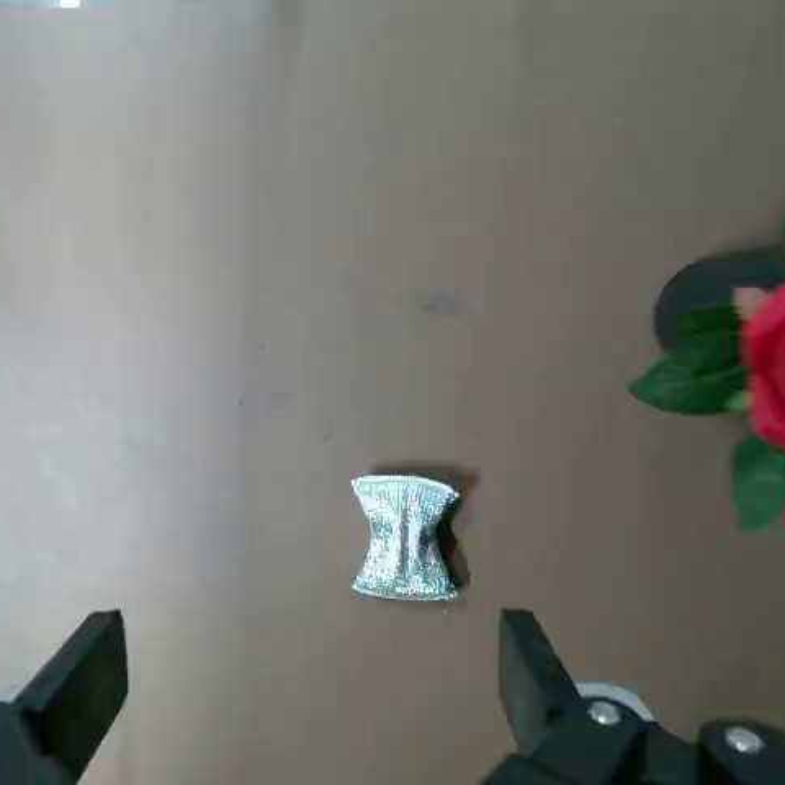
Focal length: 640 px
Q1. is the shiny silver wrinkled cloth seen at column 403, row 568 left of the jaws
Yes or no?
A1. No

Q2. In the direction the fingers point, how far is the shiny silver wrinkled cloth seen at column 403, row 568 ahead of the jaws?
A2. 15.6 inches ahead.

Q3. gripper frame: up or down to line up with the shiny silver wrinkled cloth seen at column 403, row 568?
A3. Go down.

